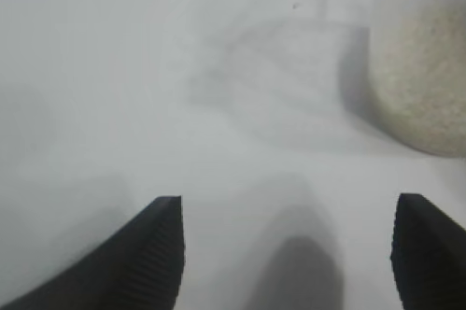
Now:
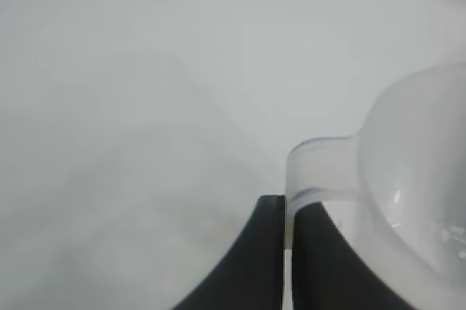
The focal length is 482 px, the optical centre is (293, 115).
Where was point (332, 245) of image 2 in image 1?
on the gripper
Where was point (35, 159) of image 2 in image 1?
out of view
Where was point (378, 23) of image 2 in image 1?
out of view
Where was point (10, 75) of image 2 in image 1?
out of view
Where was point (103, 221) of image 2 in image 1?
out of view
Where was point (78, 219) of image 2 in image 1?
out of view
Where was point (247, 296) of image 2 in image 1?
on the gripper
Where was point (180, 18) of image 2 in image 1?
out of view
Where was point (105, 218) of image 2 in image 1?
out of view
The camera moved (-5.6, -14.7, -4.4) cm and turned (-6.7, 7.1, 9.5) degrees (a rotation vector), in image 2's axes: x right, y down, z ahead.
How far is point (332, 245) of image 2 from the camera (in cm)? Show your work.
In image 1: it moves with the camera, so can't triangulate
Depth ≈ 9.3 cm
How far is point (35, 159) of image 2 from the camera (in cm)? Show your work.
In image 1: out of view, so can't triangulate
Depth ≈ 30.5 cm
